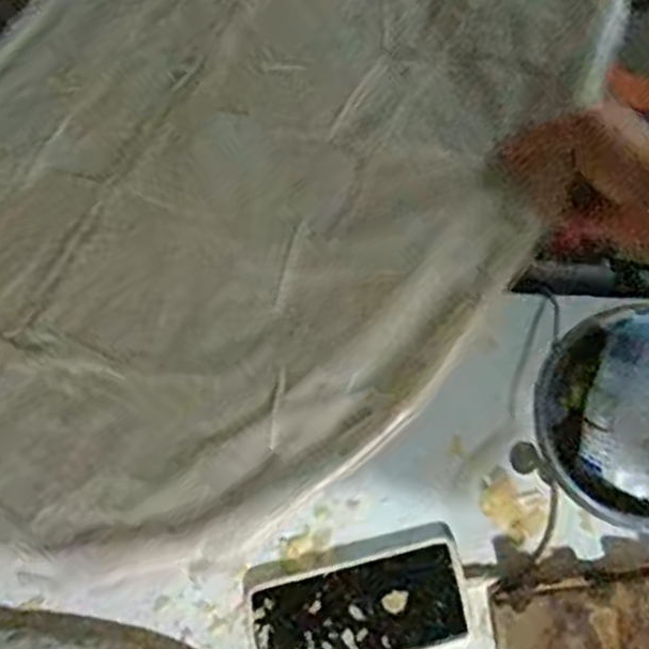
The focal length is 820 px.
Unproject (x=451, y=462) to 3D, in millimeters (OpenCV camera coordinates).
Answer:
(106, 112, 668)

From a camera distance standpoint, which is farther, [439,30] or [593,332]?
[593,332]

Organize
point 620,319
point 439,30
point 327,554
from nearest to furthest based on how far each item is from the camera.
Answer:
1. point 439,30
2. point 620,319
3. point 327,554

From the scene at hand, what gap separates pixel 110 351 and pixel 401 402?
0.224 meters

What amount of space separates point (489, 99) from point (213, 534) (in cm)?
30.0

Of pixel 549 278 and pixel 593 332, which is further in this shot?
pixel 549 278

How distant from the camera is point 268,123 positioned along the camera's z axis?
0.593m

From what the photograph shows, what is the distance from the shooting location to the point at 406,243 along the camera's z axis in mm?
475

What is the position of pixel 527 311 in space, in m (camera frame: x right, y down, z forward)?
(0.171, -0.011, 0.671)

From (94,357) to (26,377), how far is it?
6.1 centimetres

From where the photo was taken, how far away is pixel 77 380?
58.5 centimetres

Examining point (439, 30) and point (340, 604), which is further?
point (340, 604)

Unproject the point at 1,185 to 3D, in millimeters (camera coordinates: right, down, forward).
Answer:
(-264, -118, 743)

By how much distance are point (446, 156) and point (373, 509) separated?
31.2cm

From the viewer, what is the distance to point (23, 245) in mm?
689

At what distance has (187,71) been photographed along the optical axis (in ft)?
2.215

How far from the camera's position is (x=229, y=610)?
2.194ft

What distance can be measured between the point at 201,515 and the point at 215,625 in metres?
0.224

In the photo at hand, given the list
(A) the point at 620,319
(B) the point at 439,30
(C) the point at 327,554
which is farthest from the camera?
(C) the point at 327,554

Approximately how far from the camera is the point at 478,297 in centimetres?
43.8

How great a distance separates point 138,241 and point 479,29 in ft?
0.930

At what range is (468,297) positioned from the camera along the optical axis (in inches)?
17.36

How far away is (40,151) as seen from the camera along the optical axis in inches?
29.03
